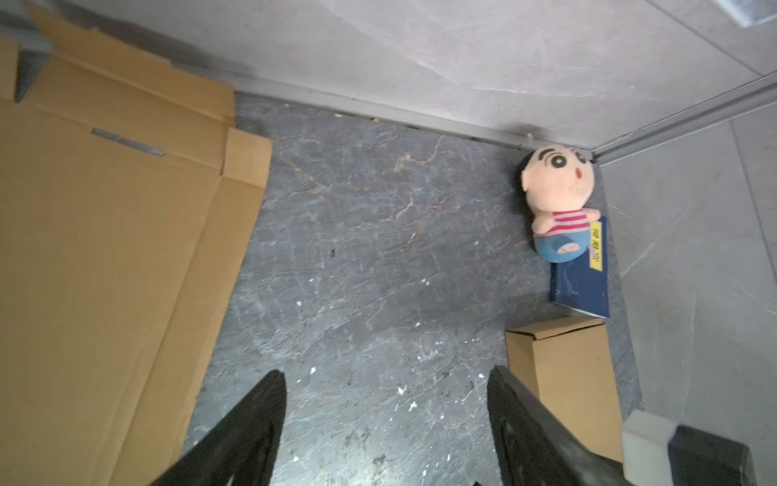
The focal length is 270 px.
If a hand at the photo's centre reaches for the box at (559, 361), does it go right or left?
right
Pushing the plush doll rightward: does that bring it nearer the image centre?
no
